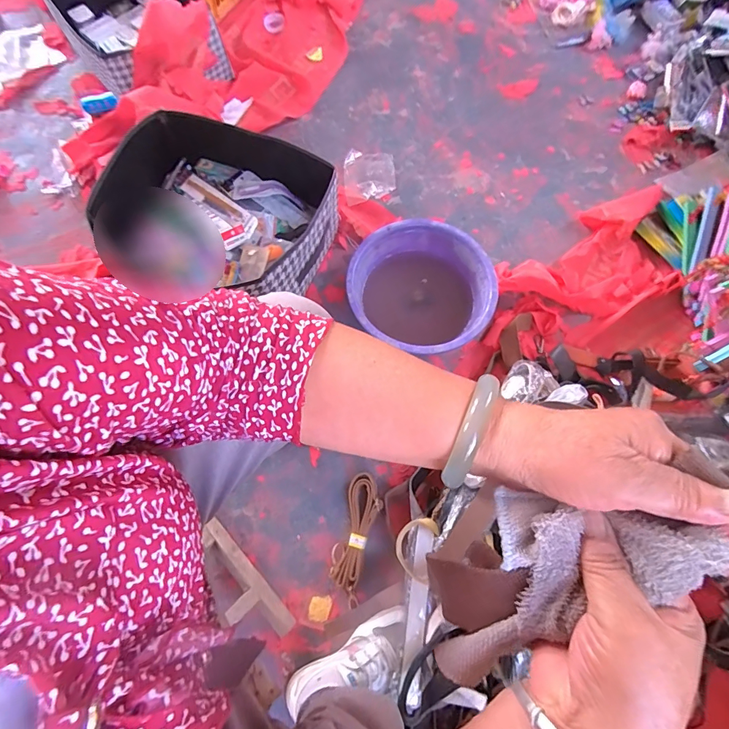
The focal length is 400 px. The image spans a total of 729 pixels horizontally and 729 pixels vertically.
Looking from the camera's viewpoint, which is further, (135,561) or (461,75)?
(461,75)

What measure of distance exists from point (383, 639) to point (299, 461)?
33.1 cm

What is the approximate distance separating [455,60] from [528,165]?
1.304 feet

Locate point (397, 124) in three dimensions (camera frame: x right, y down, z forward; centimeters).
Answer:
(8.9, -63.8, 107.0)

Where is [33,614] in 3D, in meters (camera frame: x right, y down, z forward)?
(-0.137, 0.103, 0.166)

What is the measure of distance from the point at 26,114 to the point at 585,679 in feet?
5.570

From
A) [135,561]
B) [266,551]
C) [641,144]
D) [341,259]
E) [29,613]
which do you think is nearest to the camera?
[29,613]

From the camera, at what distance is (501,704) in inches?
8.60

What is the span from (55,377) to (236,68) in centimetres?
129.2

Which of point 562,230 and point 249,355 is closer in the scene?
point 249,355

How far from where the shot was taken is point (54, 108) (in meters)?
1.160

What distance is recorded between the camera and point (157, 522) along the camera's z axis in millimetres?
255

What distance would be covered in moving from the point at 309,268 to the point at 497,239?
0.465m

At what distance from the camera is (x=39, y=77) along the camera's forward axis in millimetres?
1202

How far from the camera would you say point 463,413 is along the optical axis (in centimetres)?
23.4

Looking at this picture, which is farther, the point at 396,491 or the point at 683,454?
the point at 396,491

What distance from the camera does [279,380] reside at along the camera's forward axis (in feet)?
0.850

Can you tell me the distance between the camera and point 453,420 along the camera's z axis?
0.233 m

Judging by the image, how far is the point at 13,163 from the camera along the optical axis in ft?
3.579

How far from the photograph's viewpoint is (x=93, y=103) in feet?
3.041

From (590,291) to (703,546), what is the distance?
816 mm

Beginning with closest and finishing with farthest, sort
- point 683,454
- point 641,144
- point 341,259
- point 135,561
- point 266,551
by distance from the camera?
point 683,454 < point 135,561 < point 266,551 < point 341,259 < point 641,144

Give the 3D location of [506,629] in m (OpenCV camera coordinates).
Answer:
(0.081, 0.151, 0.230)
